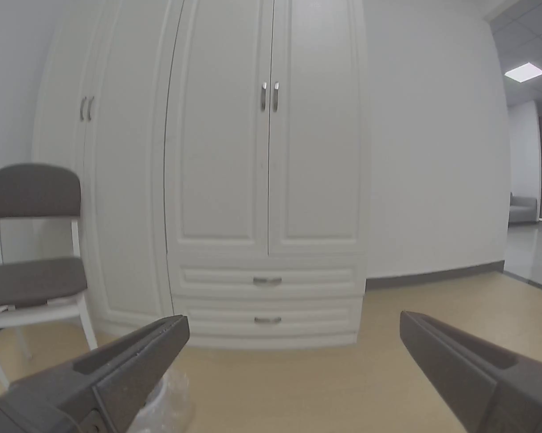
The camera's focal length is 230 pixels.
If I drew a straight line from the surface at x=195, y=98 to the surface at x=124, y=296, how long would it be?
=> 88.1 cm
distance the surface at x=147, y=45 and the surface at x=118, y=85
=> 20.7 cm
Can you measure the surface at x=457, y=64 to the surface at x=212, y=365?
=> 251.8 cm
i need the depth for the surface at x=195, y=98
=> 79.5 cm
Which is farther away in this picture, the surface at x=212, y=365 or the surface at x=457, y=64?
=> the surface at x=457, y=64
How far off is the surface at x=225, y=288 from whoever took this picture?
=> 89.0 cm
